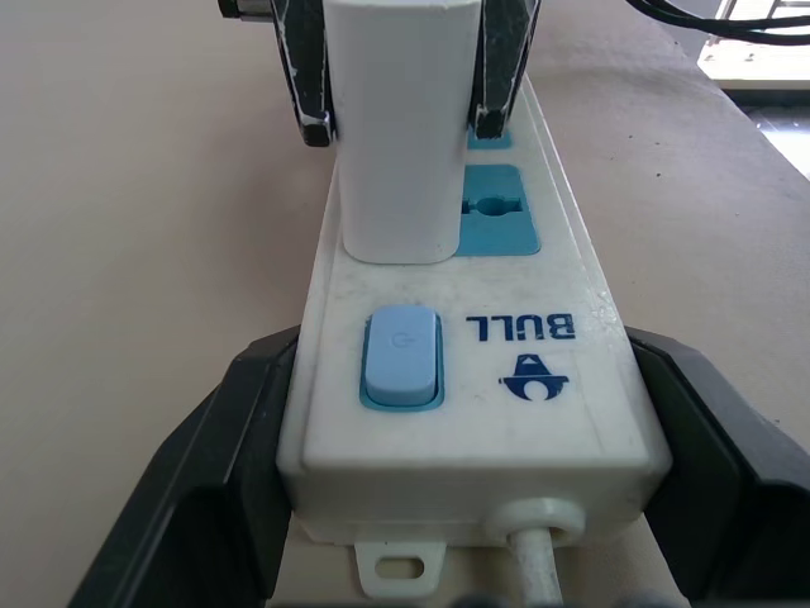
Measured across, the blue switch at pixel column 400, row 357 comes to 12 mm.
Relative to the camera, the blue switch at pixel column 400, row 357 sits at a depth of 81 mm.
